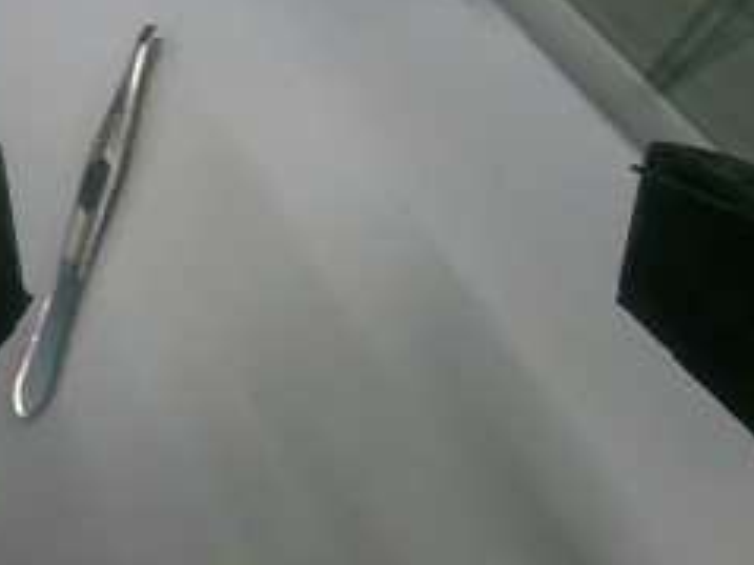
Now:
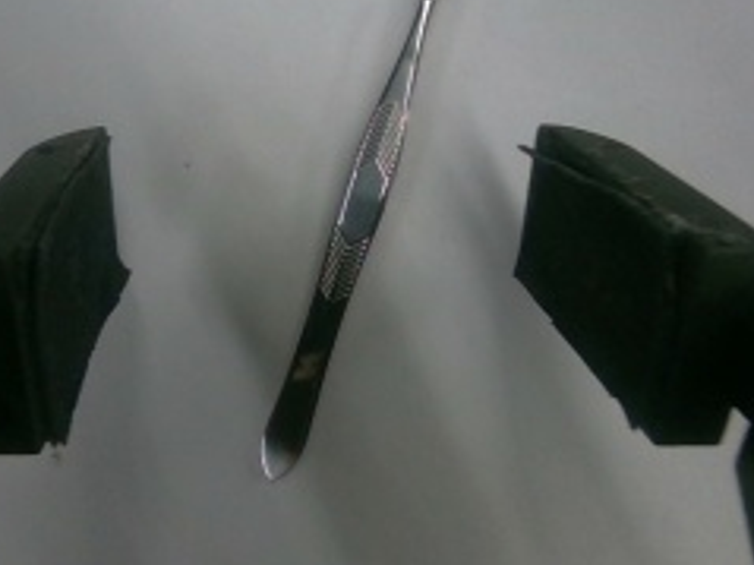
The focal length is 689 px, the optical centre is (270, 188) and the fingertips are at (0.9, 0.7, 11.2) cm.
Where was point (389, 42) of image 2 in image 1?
[119, 78]
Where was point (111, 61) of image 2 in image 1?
out of view
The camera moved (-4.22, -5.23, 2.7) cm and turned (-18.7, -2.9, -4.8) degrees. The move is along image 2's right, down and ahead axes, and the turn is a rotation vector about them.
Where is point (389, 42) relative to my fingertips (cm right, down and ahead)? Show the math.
Same point in image 1: (119, 78)
Lens distortion: small
Corrected for the turn = (119, 78) rotated by (18.7, 2.9, 4.8) degrees = (161, -185)
Parallax in x = 161 - 389 = -228 px
Pixels from centre = 161 - 270 = -109 px
Depth = (focal length * move right - pixels from centre * move ahead) / parallax = (689 * (-4.22) - (-109) * 2.7) / (-228) = (-2907.58 - (-294.3)) / (-228) = -2613.28 / (-228) = 11.5 cm
Right of the camera = (x - centre x) * depth / focal length = (389 - 270) * 11.5 / 689 = 2.0 cm
Down from the camera = (y - centre y) * depth / focal length = (42 - 188) * 11.5 / 689 = -2.4 cm
From the fingertips = (right, down, depth) - fingertips = (2.0, -2.4, 11.5) - (0.9, 0.7, 11.2) = (1.1, -3.1, 0.3) cm
Would closing now pinch that exact spot? no
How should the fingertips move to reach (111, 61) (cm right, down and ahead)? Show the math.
Same point in image 1: out of view, so can't triangulate
Depth ≈ 12.1 cm
Right of the camera = (x - centre x) * depth / focal length = (111 - 270) * 12.1 / 689 = -2.8 cm
Down from the camera = (y - centre y) * depth / focal length = (61 - 188) * 12.1 / 689 = -2.2 cm
From the fingertips = (right, down, depth) - fingertips = (-2.8, -2.2, 12.1) - (0.9, 0.7, 11.2) = (-3.7, -2.9, 0.9) cm
Would closing now pinch that exact spot? no
